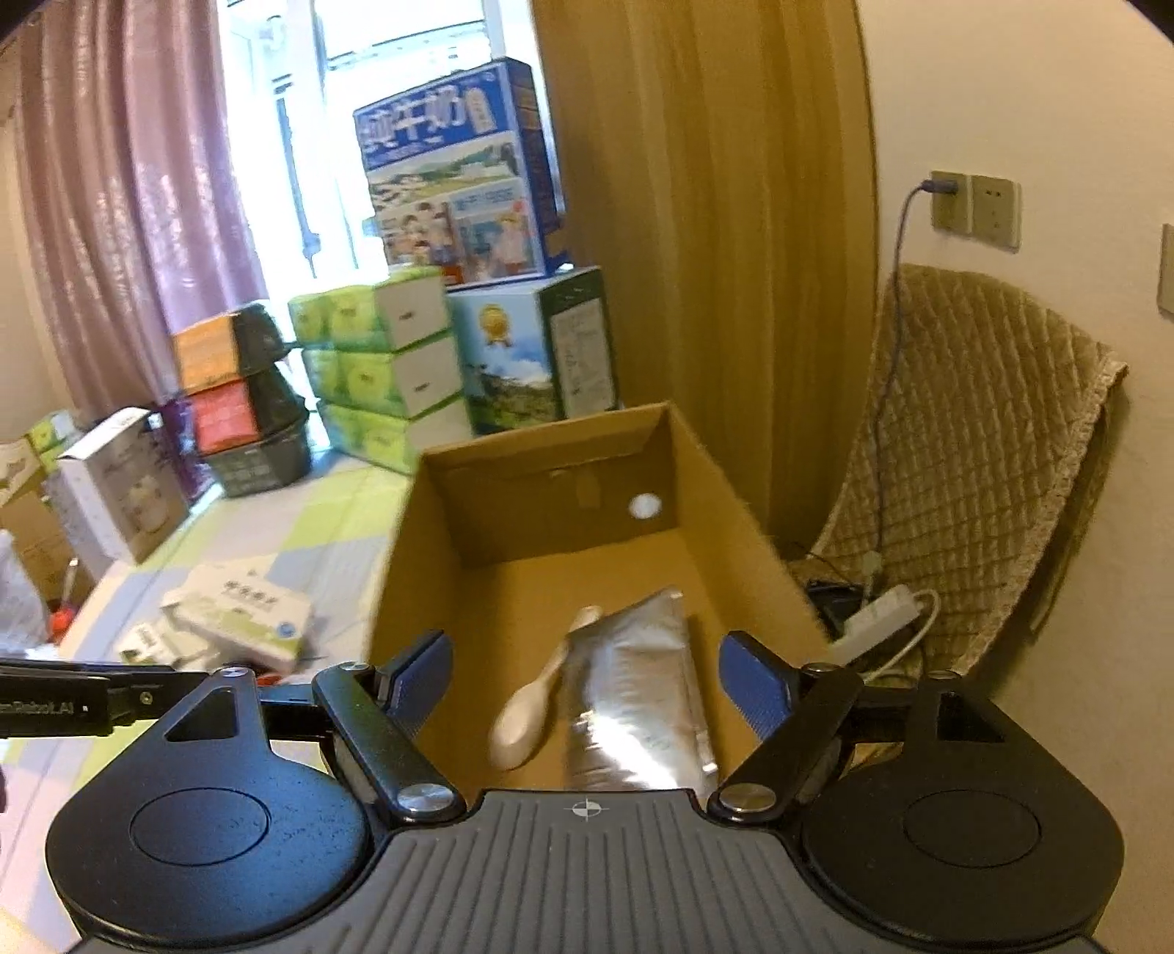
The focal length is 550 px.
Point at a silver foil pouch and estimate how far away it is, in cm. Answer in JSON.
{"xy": [629, 677], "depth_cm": 32.6}
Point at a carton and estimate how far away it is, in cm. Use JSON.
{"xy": [536, 343], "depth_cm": 59.9}
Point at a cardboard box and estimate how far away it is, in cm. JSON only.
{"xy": [454, 150], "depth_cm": 53.2}
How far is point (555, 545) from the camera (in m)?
0.505
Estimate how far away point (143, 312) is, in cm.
125.1
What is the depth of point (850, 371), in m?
0.855
